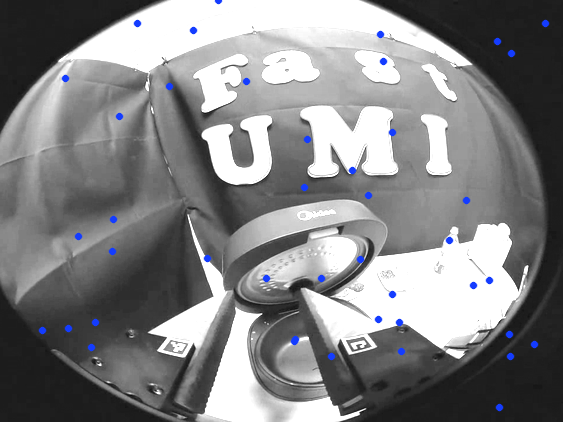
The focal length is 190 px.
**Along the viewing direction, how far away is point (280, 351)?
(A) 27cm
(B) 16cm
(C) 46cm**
(A) 27cm

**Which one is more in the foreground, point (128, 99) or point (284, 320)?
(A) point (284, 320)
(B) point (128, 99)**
(A) point (284, 320)

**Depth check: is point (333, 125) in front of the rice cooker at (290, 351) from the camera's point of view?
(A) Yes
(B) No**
(B) No

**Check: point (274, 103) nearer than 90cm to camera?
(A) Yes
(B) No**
(A) Yes

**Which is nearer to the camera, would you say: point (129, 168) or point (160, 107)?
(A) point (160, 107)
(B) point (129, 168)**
(B) point (129, 168)

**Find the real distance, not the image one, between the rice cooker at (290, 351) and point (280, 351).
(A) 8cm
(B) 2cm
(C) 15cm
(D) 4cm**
(B) 2cm

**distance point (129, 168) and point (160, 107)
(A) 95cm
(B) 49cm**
(B) 49cm

